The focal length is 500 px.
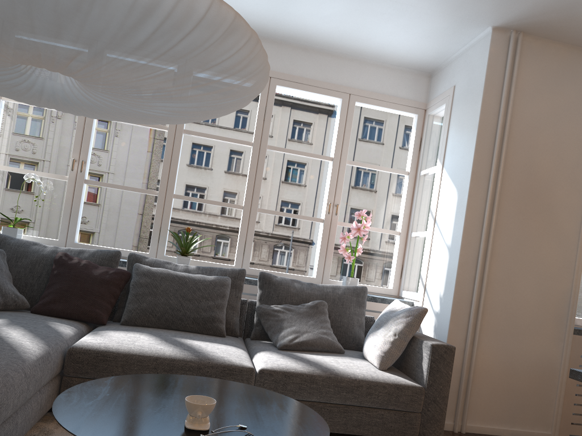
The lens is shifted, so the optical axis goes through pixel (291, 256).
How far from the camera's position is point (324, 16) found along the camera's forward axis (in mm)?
3657

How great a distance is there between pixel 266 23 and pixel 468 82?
160cm

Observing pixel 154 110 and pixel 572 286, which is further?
pixel 572 286

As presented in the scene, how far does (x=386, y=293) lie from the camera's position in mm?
4348

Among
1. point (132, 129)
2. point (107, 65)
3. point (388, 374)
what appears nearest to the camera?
point (107, 65)

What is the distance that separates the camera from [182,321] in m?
3.19

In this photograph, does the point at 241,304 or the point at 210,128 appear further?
the point at 210,128

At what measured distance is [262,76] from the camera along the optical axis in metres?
1.70

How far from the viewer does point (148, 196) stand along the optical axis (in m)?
57.9

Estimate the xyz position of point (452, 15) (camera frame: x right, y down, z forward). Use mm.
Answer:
(1084, -1621, 3382)

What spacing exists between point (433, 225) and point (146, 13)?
10.0ft

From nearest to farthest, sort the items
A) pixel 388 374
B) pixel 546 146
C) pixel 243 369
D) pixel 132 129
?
1. pixel 243 369
2. pixel 388 374
3. pixel 546 146
4. pixel 132 129

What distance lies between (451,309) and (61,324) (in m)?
2.48

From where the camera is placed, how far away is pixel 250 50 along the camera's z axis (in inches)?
59.0

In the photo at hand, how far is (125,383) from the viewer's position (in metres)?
1.76

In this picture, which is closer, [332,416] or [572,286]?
[332,416]

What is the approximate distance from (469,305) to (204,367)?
1.90m

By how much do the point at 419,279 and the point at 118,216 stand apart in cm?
4028

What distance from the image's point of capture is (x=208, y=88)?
5.33ft

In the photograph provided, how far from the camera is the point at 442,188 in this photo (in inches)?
152

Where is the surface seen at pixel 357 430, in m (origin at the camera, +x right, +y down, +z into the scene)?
(0.36, 0.95, 2.73)

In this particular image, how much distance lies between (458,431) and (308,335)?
1278 mm

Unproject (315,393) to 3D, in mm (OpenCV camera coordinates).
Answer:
(129, 739, 2688)
